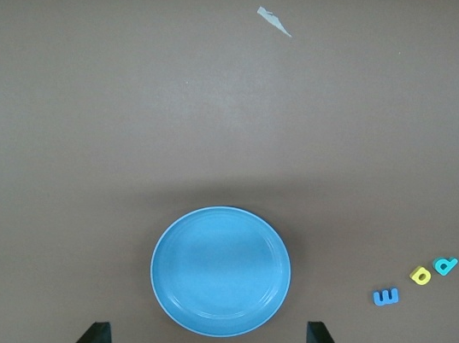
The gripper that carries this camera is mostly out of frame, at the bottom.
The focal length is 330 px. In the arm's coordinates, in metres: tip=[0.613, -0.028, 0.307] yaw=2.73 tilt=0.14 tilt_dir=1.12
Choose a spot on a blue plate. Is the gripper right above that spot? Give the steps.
Blue plate: at (221, 266)
Where the gripper would land: (224, 198)
Offset right in the image ≈ -0.006 m
Offset up in the image ≈ -0.100 m
Image right, in the arm's axes = (cos(yaw), sin(yaw)) = (cos(2.73), sin(2.73)) = (-0.916, 0.400)
Image up, in the arm's axes = (-sin(yaw), cos(yaw)) = (-0.400, -0.916)
Move = offset right · image right + offset up · image up = -0.006 · (-0.916, 0.400) + (-0.100) · (-0.400, -0.916) = (0.045, 0.089) m
New position = tip + move = (0.613, -0.028) + (0.045, 0.089) = (0.658, 0.061) m
Distance to move = √(0.045² + 0.089²) = 0.100 m
Lined up (within 0.02 m)? 0.100 ≥ 0.02, so no
